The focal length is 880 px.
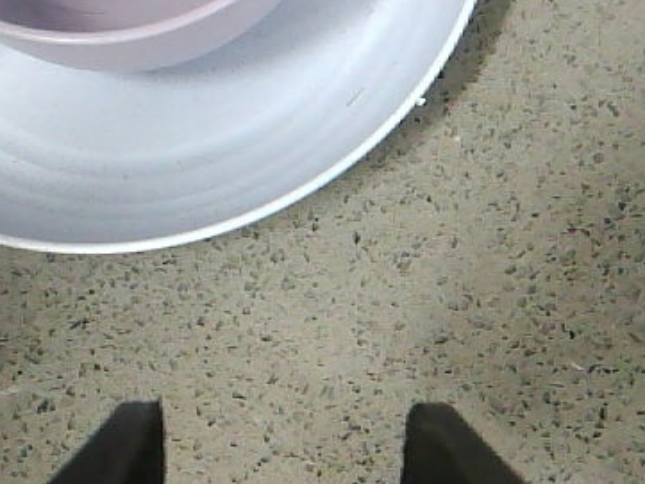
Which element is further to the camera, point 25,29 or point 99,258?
point 99,258

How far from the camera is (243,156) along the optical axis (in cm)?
25.6

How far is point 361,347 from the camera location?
0.25 meters

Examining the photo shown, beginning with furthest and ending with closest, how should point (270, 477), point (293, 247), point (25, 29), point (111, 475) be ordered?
point (293, 247), point (270, 477), point (25, 29), point (111, 475)

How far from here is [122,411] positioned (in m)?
0.11

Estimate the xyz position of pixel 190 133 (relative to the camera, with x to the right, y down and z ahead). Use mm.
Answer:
(-39, -32, 262)

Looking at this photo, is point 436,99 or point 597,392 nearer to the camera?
point 597,392

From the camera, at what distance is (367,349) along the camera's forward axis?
0.808 ft

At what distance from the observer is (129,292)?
25.4 centimetres

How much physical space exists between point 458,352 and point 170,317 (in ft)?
0.27

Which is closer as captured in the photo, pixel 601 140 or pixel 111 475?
pixel 111 475

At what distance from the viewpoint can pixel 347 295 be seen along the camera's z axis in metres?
0.25

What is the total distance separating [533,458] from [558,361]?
0.03 metres

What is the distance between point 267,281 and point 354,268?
25mm

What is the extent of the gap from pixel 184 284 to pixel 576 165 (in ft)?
0.39

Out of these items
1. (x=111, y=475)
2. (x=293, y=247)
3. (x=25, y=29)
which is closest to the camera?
(x=111, y=475)

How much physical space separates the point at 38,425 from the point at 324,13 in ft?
0.48

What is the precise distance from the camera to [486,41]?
0.28 meters

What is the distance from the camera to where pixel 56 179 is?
256 millimetres

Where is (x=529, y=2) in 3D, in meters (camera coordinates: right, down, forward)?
(0.064, -0.074, 0.280)

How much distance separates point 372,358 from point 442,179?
0.06 meters

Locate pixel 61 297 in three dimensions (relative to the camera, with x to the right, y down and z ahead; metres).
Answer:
(-0.075, 0.016, 0.255)

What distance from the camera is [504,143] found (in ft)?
0.87
